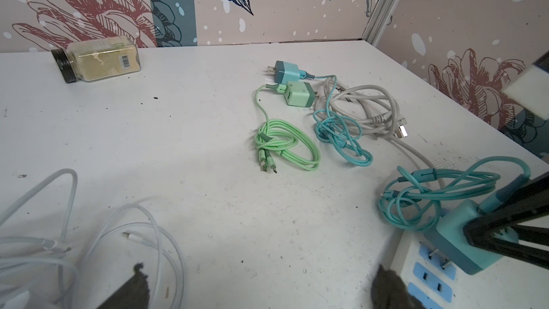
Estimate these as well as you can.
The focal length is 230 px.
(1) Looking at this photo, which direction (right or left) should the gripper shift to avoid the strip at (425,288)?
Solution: left
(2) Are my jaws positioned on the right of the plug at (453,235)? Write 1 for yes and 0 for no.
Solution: 0
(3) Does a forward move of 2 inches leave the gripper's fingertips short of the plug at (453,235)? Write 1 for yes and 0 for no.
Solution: 1
